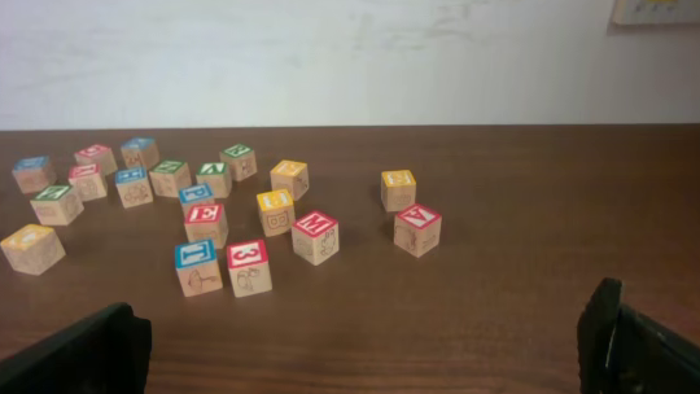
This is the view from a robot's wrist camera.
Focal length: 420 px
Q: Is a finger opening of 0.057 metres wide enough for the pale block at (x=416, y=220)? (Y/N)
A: Y
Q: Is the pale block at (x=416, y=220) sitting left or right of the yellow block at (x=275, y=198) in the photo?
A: right
